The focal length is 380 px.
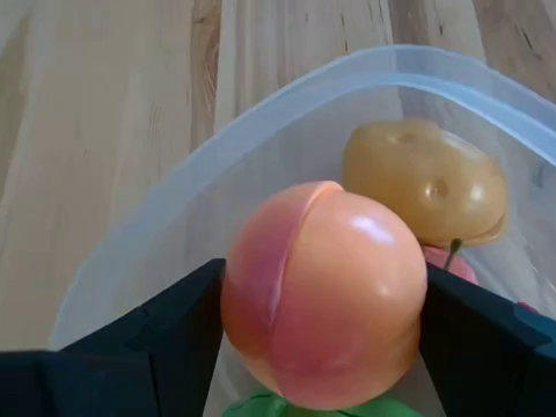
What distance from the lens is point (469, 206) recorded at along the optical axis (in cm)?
11.5

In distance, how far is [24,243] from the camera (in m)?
0.158

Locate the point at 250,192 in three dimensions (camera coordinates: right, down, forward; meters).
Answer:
(-0.011, -0.007, 0.160)

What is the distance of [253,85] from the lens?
0.586 feet

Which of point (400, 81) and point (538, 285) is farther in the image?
point (400, 81)

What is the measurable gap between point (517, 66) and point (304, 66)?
0.331ft

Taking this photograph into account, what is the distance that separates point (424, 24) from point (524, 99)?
0.196 feet

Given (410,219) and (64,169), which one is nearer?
(410,219)

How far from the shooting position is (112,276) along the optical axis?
15.3 centimetres

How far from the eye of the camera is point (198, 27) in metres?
0.192

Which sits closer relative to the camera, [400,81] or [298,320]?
[298,320]

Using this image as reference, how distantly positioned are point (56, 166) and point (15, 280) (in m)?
0.051

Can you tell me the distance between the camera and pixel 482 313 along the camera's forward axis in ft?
0.233

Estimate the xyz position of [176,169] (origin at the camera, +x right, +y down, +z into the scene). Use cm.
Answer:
(-4.4, -1.7, 16.6)

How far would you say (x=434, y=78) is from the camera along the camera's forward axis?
0.578 ft

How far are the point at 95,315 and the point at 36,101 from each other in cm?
10.8

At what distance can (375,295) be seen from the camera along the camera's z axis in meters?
0.077

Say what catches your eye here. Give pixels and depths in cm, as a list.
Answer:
- pink-orange peach [324,294]: 7.7 cm
